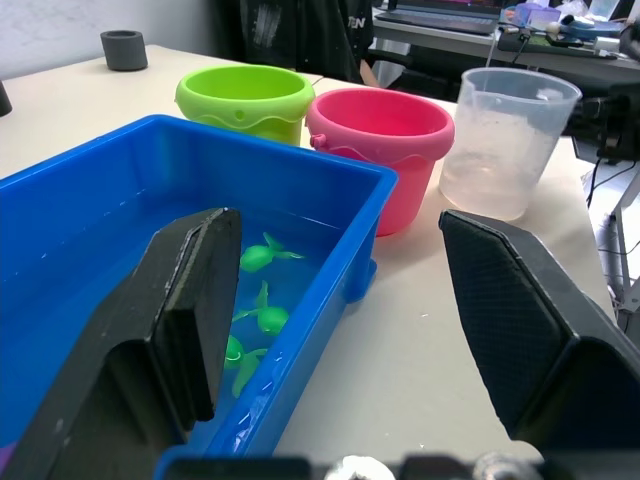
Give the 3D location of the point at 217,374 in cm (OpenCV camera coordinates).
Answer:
(-1.8, 2.4, 6.9)

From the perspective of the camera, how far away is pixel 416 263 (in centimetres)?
31.3

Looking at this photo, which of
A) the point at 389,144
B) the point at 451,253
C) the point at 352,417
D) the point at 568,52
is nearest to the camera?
the point at 451,253

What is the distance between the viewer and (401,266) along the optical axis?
0.31 m

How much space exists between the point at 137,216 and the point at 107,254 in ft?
0.12

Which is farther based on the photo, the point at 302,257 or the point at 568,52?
the point at 568,52

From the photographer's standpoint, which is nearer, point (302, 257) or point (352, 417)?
point (352, 417)

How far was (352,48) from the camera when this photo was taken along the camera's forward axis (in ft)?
3.14

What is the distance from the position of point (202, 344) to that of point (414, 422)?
17.9cm

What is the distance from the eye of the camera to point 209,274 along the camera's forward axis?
66 mm

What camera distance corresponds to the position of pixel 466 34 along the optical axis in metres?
0.99

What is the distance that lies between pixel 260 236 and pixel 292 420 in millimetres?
135

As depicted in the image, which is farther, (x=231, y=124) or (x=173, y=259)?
(x=231, y=124)

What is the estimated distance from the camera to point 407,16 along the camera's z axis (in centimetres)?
112.0

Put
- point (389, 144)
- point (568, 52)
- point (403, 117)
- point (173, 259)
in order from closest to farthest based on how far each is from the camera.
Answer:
point (173, 259) → point (389, 144) → point (403, 117) → point (568, 52)

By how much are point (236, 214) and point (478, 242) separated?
5.2 centimetres

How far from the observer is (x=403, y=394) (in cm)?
21.7

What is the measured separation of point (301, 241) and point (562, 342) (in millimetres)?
226

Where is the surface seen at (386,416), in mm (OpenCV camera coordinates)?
(37, 95, 206)

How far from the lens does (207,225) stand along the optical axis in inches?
2.87

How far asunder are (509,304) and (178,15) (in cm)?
101.1

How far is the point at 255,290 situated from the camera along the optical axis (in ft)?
0.84

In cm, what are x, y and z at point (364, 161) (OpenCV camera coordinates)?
(3.3, -5.2, 27.3)
